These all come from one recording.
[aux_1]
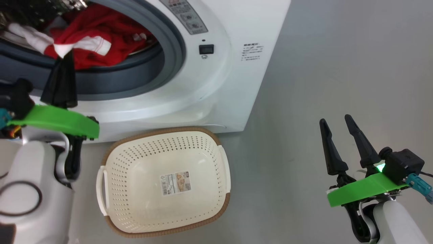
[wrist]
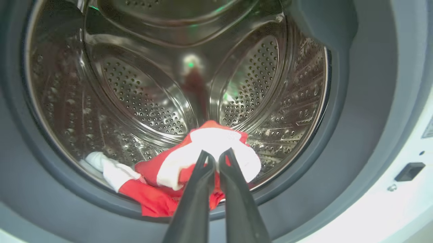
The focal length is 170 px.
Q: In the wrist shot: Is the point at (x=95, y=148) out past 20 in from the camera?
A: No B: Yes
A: A
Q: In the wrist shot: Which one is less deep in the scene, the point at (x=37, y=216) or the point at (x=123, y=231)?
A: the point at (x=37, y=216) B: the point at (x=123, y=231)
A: A
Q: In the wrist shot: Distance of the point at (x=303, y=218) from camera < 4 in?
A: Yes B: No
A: B
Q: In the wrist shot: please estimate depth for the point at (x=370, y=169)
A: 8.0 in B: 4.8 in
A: B
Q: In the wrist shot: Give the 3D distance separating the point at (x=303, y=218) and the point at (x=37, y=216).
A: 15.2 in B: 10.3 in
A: B
